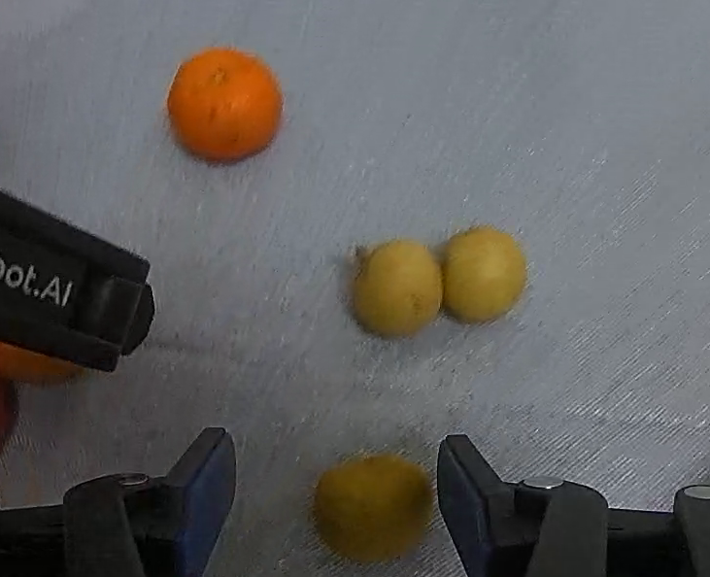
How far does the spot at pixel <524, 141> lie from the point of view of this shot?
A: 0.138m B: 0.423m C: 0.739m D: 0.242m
D
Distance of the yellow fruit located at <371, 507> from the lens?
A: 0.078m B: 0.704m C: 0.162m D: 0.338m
C
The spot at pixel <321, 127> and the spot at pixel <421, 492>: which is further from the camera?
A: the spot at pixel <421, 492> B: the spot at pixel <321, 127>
B
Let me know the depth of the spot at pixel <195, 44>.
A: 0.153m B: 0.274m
B
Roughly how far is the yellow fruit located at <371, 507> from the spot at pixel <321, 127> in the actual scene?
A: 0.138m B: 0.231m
A
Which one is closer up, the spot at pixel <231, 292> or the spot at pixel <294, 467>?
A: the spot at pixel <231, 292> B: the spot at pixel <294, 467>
B
